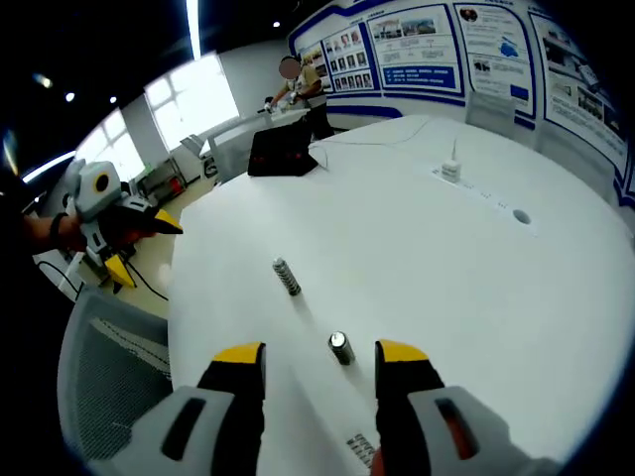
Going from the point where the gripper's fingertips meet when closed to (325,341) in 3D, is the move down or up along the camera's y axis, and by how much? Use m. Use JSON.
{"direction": "down", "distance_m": 0.037}

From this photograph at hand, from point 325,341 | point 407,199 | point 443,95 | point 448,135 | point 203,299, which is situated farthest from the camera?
point 443,95

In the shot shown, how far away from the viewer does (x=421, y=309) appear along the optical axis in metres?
0.20

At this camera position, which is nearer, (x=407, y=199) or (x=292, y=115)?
(x=407, y=199)

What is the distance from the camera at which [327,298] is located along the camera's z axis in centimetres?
23.6

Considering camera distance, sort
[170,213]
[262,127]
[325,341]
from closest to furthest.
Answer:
[325,341]
[262,127]
[170,213]

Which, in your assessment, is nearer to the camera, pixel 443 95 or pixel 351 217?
pixel 351 217

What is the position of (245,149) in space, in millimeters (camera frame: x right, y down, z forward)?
(-495, -632, 1200)

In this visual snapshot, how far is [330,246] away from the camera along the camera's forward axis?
11.74 inches

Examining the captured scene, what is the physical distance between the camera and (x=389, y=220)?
0.31 meters

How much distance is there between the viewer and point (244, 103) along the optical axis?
3.35m

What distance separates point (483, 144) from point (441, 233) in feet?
1.76

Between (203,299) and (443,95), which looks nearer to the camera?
(203,299)

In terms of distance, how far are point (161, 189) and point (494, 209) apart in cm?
484.5

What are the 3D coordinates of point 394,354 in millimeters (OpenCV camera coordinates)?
(36, 53, 87)

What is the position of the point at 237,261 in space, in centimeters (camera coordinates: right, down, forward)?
(-13.7, 2.6, 32.3)

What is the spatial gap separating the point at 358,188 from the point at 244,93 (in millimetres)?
4425

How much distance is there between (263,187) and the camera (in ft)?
1.67

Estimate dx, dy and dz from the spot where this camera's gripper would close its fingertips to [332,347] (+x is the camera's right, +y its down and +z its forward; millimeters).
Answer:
(5, 13, 15)

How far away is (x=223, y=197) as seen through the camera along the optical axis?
21.36 inches

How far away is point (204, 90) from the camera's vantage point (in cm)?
277.4

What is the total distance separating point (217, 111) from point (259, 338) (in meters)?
4.53

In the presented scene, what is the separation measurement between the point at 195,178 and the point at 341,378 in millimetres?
4674

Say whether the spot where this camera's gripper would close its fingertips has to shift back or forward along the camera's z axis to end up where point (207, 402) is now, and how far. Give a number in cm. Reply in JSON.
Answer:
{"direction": "back", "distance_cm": 7.6}

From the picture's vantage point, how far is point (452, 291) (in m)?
0.20

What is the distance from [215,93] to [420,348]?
15.419ft

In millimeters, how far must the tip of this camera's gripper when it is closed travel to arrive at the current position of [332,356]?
76
